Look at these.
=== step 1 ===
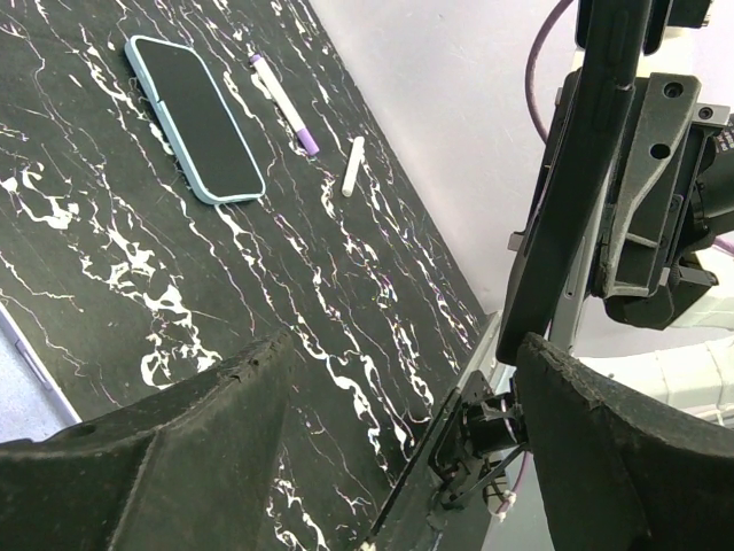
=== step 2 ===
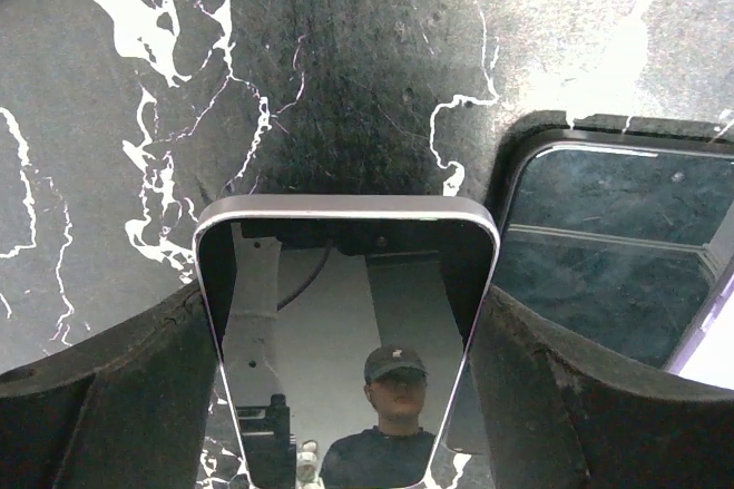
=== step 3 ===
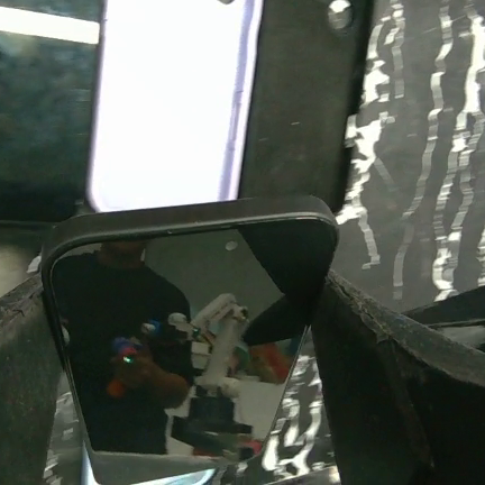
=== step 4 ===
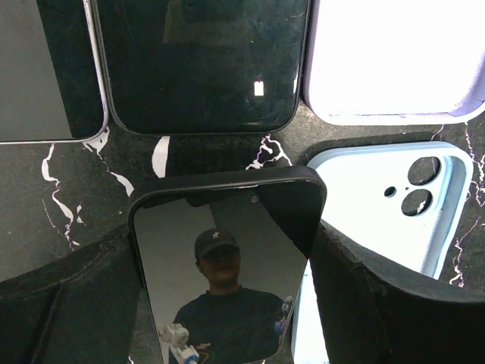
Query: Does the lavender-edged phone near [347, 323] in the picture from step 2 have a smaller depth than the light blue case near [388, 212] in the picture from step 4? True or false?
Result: true
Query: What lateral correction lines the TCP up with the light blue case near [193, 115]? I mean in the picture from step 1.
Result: 18.3 centimeters left
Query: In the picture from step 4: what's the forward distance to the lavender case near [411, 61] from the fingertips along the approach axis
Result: about 3.4 centimeters
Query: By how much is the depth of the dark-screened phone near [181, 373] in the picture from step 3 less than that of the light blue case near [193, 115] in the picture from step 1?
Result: 27.2 centimeters
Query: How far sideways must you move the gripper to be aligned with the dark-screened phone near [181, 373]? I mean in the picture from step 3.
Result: 0.3 centimeters left
